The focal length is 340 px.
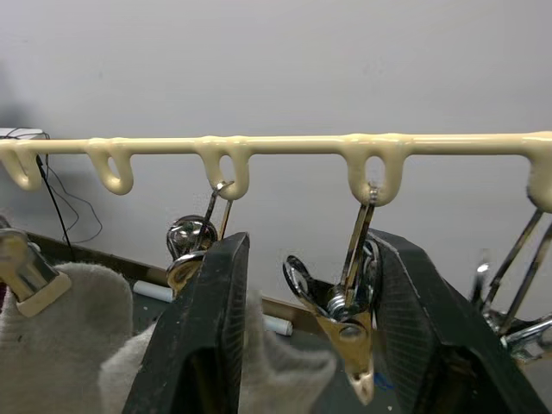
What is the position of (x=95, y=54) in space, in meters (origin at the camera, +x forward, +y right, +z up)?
(0.817, -0.443, 0.368)

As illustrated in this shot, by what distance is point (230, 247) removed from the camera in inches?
3.32

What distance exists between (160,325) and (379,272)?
0.05 m

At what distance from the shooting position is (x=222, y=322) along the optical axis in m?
0.06

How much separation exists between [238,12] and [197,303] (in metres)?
0.72

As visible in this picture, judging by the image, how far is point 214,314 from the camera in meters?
0.06

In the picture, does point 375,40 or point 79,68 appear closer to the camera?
point 375,40

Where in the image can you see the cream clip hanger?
(285,145)

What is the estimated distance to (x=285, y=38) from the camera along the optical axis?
0.66 meters

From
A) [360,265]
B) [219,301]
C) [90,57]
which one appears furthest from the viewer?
[90,57]

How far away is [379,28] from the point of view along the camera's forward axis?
1.970ft

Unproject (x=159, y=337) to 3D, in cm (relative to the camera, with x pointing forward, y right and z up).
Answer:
(6.2, -2.2, -2.4)

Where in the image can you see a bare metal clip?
(344, 315)

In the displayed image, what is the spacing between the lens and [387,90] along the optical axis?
2.136 feet

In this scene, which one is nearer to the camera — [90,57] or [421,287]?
[421,287]

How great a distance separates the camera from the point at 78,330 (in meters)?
0.15

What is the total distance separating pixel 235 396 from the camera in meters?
0.07

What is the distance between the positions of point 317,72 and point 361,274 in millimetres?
655

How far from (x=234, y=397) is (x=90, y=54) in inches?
37.99
